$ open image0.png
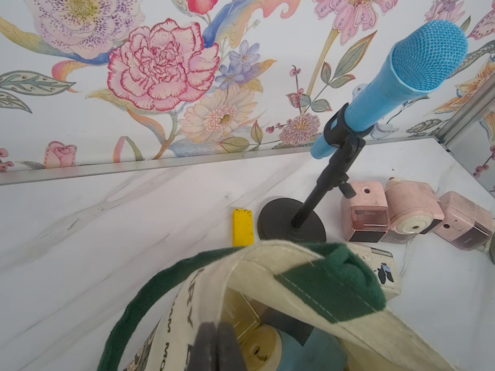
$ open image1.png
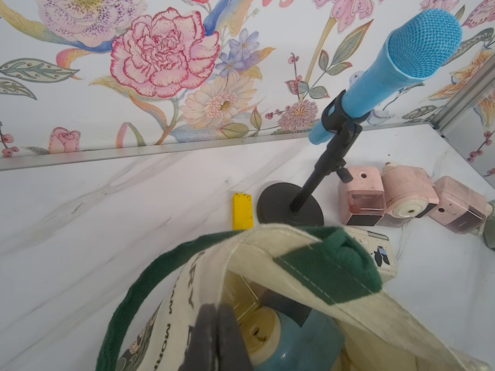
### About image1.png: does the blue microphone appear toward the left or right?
right

